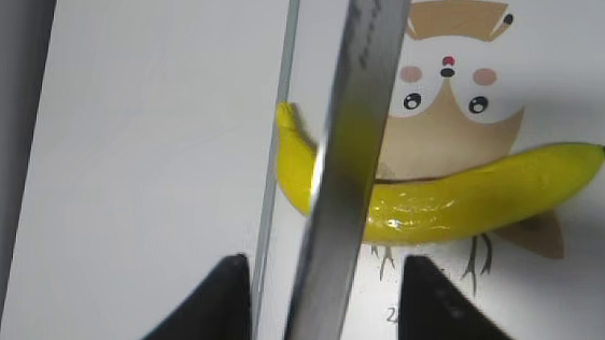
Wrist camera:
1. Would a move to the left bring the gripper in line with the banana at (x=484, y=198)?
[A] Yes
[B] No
B
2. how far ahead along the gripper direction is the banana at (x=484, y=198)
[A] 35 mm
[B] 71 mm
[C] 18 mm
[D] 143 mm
D
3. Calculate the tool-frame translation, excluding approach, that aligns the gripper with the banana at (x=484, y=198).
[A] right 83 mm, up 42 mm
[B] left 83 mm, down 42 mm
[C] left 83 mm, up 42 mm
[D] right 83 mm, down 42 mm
D
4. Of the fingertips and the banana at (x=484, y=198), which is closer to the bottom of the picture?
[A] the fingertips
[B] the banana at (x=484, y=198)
A
